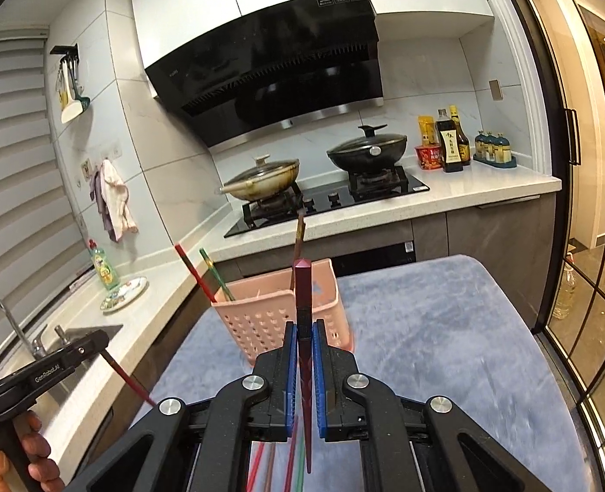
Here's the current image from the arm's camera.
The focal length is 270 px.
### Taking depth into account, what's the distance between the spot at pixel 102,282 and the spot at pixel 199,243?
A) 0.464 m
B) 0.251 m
A)

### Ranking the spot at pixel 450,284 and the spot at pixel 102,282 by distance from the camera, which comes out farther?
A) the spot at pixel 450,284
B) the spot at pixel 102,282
B)

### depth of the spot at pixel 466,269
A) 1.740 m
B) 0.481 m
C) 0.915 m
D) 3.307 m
B)

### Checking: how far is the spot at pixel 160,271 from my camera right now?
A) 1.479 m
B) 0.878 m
B)

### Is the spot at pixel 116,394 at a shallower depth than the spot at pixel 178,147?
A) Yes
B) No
A)

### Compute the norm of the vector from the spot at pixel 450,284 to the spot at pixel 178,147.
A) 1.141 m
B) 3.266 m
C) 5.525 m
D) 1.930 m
A)

